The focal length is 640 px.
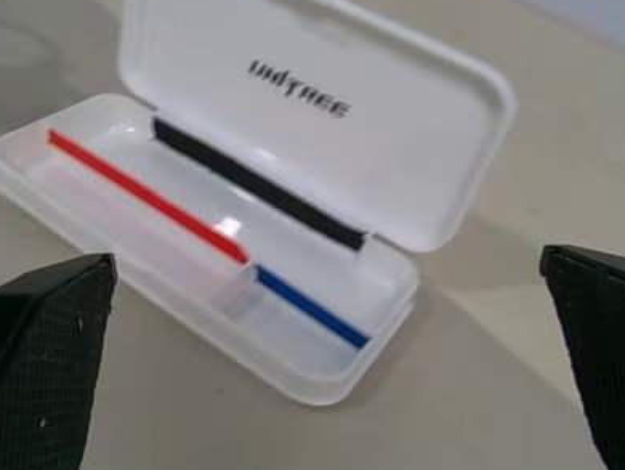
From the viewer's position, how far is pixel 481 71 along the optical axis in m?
0.250

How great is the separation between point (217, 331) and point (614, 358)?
19.0 cm

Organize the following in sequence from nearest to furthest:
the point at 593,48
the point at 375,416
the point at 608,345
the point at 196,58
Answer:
the point at 608,345
the point at 375,416
the point at 196,58
the point at 593,48

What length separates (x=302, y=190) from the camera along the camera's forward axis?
310mm

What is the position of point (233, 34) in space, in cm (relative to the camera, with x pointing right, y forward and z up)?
(-3.9, 30.4, 9.7)

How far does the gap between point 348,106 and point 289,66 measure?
35mm

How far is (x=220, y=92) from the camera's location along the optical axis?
0.319 metres

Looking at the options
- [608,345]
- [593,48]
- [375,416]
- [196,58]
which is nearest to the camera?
[608,345]

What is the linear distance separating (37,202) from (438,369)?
0.192 meters

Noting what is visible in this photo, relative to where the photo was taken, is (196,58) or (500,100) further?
(196,58)

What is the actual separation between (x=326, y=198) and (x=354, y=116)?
0.142 feet

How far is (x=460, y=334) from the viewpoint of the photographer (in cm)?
28.5

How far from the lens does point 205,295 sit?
27.5 cm

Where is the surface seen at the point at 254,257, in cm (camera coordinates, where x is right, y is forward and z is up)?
(-2.7, 29.1, -1.0)

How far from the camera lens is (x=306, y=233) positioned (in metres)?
0.309

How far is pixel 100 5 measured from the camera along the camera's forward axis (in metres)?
0.461

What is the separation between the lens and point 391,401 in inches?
9.94

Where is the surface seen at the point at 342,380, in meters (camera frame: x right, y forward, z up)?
(0.011, 0.239, -0.055)

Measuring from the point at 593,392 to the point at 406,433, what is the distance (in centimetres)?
16.3

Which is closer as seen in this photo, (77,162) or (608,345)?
(608,345)

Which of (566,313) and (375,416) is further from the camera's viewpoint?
(375,416)

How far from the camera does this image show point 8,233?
28.2cm

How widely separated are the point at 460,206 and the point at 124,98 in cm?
19.0
